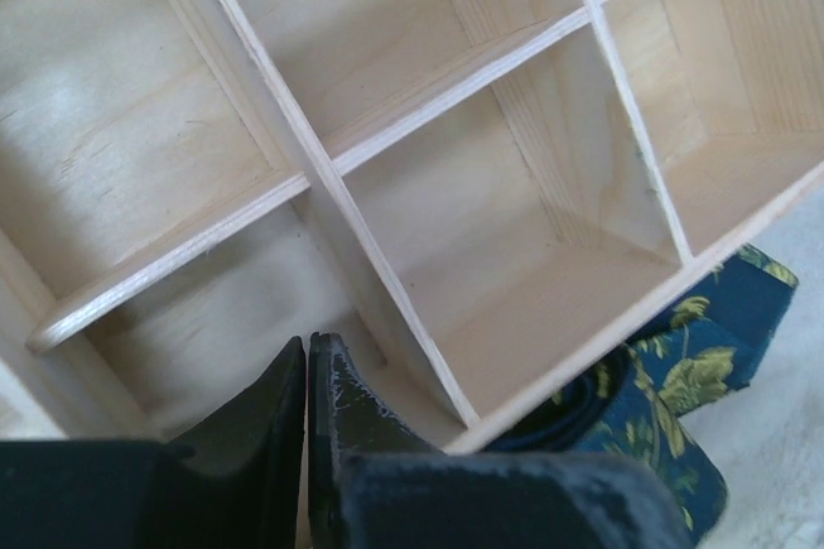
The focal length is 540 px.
The lateral offset of the wooden tray at pixel (x=170, y=154) from the gripper fingertips is 0.042 m left.
